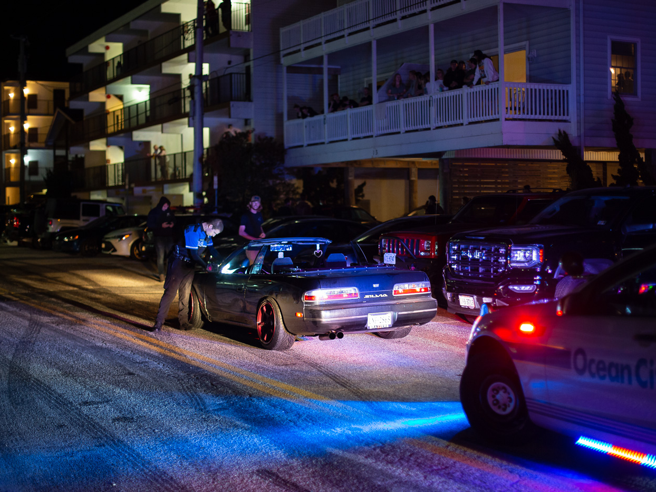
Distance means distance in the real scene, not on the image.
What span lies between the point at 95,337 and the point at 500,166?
50.6ft

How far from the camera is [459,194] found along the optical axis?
21.9m

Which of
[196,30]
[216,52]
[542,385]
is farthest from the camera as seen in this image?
[216,52]

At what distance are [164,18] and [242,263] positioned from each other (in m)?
32.2

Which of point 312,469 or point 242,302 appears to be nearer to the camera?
point 312,469

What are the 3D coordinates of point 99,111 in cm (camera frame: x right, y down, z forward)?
(-1495, -883, 5014)

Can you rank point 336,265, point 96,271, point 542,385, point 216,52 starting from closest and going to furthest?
point 542,385, point 336,265, point 96,271, point 216,52

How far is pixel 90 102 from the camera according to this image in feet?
162

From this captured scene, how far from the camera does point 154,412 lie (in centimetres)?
660

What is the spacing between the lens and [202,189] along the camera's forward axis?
91.7 ft

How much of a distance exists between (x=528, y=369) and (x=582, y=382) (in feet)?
1.42

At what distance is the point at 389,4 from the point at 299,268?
14799 millimetres

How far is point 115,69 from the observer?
4503 cm

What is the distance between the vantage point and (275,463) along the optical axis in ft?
17.1

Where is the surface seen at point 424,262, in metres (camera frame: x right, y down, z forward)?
(1.61, 0.27, 12.67)

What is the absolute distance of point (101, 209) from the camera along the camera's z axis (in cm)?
2826

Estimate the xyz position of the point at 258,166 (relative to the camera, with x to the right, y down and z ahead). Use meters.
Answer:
(-2.48, -2.85, 27.30)

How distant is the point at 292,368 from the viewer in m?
8.29

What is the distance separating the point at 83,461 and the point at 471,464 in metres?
2.69

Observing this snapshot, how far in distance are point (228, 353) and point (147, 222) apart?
8733mm

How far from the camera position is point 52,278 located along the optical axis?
695 inches

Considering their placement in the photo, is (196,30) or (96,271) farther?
(196,30)

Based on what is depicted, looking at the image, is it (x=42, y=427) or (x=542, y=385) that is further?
(x=42, y=427)
